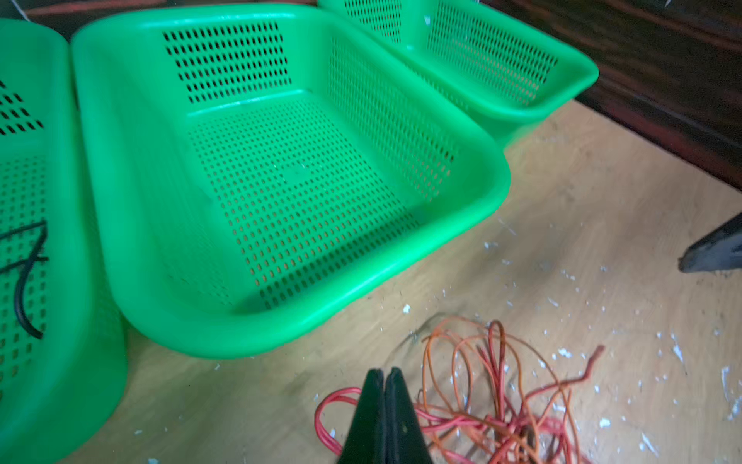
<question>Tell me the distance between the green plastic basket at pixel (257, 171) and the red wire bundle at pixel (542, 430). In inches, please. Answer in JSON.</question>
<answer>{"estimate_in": 13.6}</answer>
